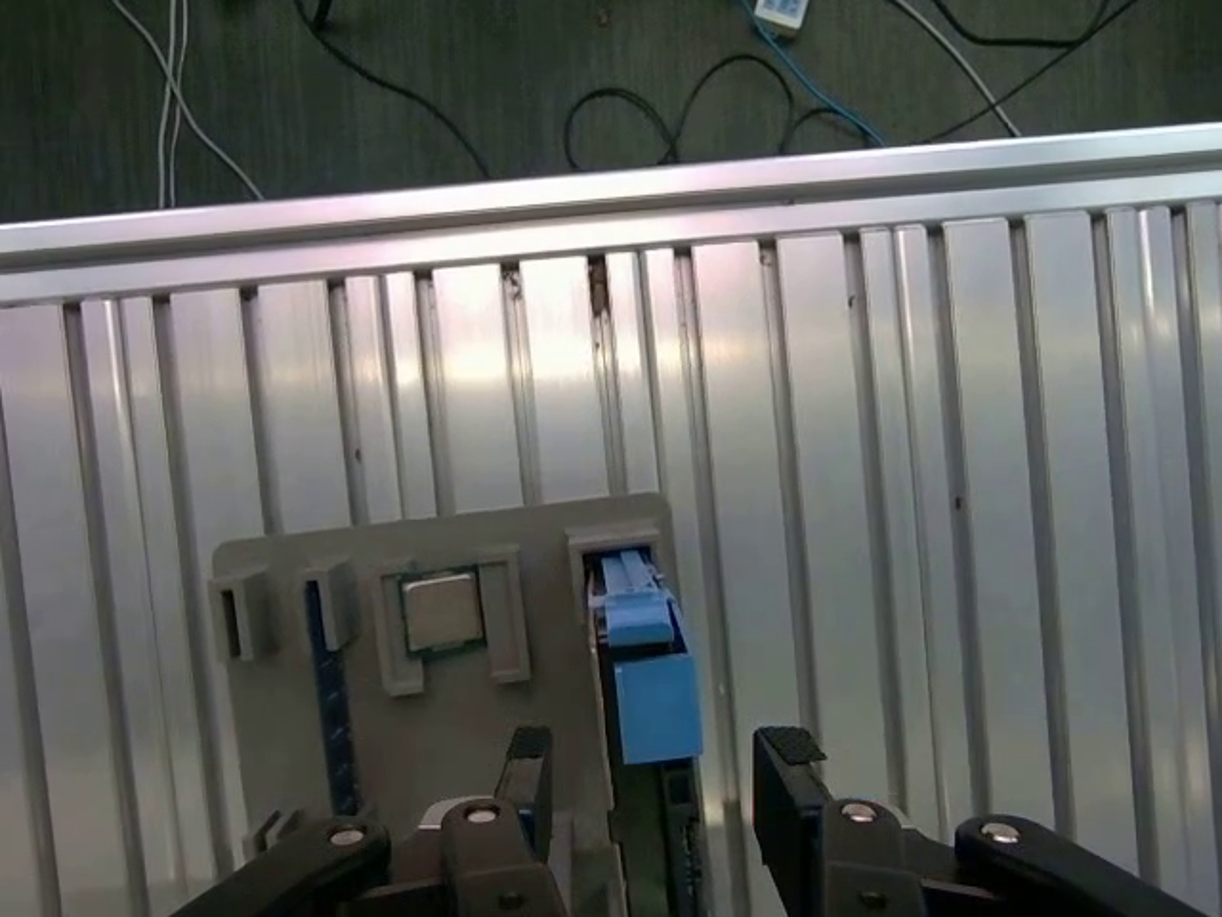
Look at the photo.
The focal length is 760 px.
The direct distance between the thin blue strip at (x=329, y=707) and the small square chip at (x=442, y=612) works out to 6 centimeters.
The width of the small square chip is 3 centimeters.
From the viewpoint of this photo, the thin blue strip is 32 centimeters away.
